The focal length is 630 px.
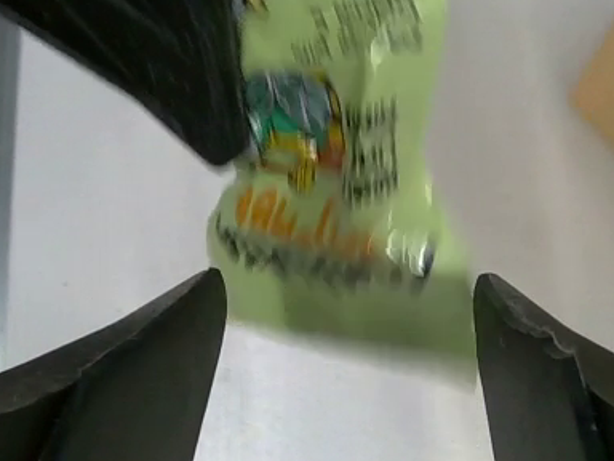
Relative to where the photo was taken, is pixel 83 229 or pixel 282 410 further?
pixel 83 229

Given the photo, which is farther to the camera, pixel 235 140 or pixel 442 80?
pixel 442 80

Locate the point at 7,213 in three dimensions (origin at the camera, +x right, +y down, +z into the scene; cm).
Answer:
(-18.6, -1.1, 41.2)

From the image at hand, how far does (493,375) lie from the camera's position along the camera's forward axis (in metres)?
0.12

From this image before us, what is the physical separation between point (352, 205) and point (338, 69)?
1.21 inches

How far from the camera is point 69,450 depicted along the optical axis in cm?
7.9

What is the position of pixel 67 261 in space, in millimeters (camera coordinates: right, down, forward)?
(-143, 19, 395)

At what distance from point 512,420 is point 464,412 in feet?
0.82

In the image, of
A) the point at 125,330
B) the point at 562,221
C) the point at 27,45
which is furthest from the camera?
the point at 27,45

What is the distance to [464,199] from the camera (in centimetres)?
36.7

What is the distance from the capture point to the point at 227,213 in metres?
0.18

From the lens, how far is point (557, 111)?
370mm

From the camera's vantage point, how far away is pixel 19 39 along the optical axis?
43.5 cm

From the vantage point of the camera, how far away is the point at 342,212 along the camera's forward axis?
5.79 inches

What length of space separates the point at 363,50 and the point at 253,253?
0.07 meters

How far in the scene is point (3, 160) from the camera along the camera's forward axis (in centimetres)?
41.9

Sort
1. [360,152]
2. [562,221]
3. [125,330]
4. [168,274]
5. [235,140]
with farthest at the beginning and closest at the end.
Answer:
[168,274], [562,221], [235,140], [360,152], [125,330]

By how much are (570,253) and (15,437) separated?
1.108 ft

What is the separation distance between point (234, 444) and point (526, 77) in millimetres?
279

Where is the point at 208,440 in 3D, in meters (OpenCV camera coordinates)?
(-0.054, 0.118, 0.361)

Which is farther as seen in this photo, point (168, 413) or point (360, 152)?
point (360, 152)

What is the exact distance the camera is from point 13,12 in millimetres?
152

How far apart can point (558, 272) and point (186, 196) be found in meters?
0.23
